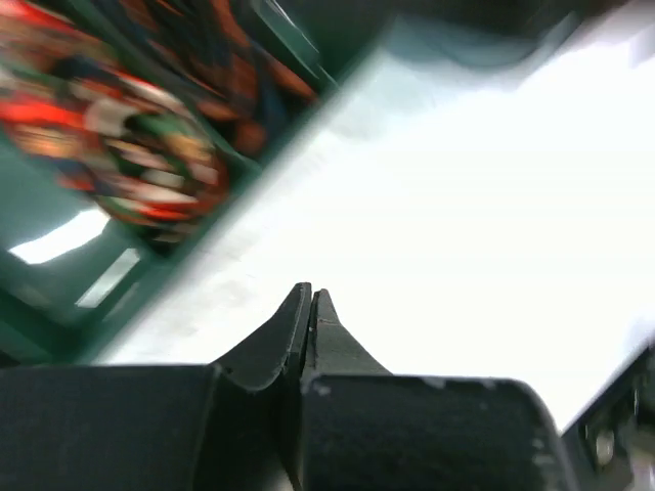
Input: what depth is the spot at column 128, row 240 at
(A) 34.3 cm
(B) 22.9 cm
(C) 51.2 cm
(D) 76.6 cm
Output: B
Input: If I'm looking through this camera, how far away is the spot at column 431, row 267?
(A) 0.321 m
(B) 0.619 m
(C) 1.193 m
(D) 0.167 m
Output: A
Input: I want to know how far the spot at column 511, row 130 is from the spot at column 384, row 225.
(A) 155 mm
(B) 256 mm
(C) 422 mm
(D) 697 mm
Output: A
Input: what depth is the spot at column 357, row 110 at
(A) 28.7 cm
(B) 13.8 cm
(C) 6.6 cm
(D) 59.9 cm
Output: A
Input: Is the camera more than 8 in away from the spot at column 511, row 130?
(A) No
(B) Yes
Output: B
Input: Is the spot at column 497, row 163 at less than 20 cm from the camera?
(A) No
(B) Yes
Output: A
